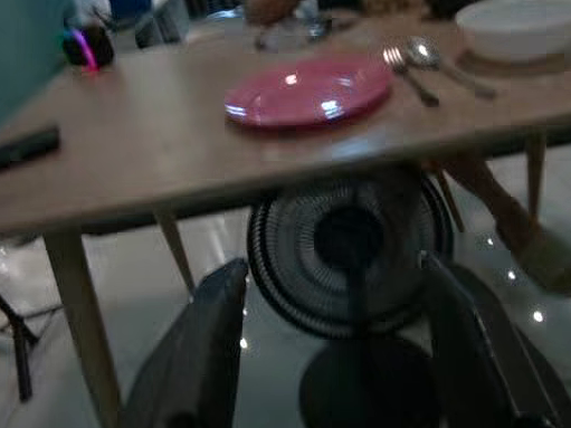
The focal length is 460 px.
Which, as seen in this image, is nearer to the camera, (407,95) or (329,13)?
(407,95)

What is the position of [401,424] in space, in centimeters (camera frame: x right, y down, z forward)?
(22.4, 40.5, 87.5)

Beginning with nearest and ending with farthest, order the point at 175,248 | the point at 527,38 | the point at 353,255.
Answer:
the point at 527,38 < the point at 353,255 < the point at 175,248

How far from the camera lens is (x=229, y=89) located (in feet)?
2.126

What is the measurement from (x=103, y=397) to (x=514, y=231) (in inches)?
33.05

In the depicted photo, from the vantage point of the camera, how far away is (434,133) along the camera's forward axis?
427 millimetres

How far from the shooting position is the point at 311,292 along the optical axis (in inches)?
29.45

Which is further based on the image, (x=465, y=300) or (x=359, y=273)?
(x=359, y=273)

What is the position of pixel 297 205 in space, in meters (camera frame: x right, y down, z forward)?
(0.019, -0.014, 0.715)

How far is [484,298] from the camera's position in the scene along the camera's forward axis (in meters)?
0.084

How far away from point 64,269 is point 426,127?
1.601 feet

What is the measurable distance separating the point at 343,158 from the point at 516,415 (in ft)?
1.208

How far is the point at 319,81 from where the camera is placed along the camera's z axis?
573 millimetres

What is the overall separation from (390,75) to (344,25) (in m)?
0.317

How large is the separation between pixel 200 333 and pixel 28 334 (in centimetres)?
145.3

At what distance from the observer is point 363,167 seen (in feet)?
1.380

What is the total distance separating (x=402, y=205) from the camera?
0.708 meters

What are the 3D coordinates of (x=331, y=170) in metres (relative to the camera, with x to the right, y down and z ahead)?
(0.043, -0.041, 0.425)

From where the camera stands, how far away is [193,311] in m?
0.087

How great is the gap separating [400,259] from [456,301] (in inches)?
26.14

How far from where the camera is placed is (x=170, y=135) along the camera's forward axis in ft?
1.841

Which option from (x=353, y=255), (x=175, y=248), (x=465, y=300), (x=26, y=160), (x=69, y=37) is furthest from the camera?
(x=175, y=248)

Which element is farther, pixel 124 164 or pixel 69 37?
pixel 69 37
